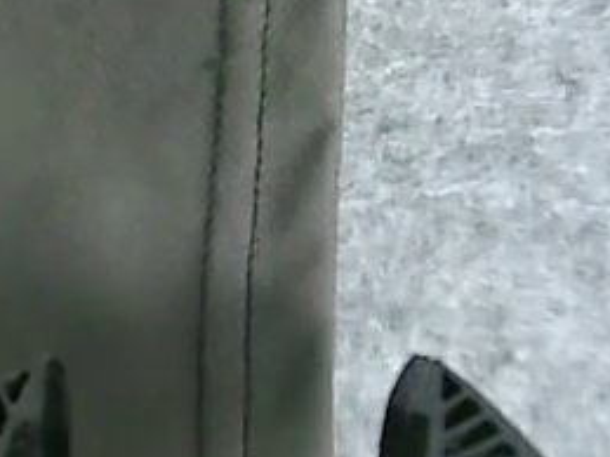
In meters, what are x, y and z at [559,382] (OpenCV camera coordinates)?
(0.038, 0.023, 0.167)

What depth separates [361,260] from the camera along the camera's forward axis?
0.168 m

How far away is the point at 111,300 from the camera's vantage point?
151 mm

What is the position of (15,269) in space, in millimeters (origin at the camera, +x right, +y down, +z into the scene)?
(-42, 6, 152)

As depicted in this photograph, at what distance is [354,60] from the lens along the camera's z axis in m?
0.175

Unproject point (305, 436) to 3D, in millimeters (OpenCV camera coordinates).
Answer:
(0, 29, 150)

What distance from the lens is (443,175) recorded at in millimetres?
173

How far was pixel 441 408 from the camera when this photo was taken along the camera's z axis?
0.118 m

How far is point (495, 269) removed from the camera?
170mm

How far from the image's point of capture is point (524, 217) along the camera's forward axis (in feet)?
0.565

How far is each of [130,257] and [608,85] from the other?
8.3 centimetres

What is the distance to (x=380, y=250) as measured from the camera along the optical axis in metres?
0.170

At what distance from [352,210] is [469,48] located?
0.035 meters

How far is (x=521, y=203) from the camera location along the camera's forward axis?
17.3 cm
